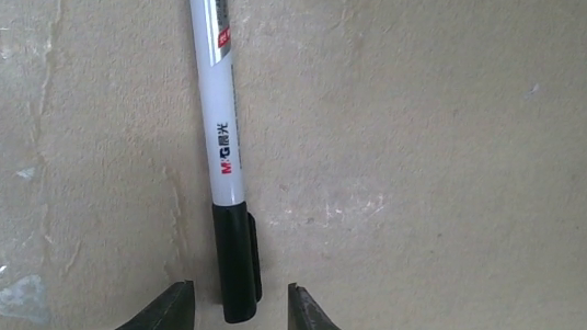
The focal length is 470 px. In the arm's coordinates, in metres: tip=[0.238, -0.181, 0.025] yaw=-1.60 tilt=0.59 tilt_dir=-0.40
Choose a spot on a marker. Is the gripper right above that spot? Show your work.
Marker: pixel (234, 225)
Where the gripper would land: (232, 282)
Error right in the picture: about 0.000 m
Error up in the picture: about 0.021 m
Picture right, in the arm's axes = (cos(yaw), sin(yaw)) = (cos(-1.60), sin(-1.60)) = (-0.029, -1.000)
Picture up, in the arm's axes = (-sin(yaw), cos(yaw)) = (1.000, -0.029)
Move = error right * picture right + error up * picture up = 0.000 * (-0.029, -1.000) + 0.021 * (1.000, -0.029) = (0.021, -0.001) m
Goal = tip + move = (0.238, -0.181) + (0.021, -0.001) = (0.259, -0.182) m
Distance to move = sqrt(0.021^2 + (-0.001)^2) = 0.021 m
Lined up (within 0.02 m)? 0.021 >= 0.02, so no
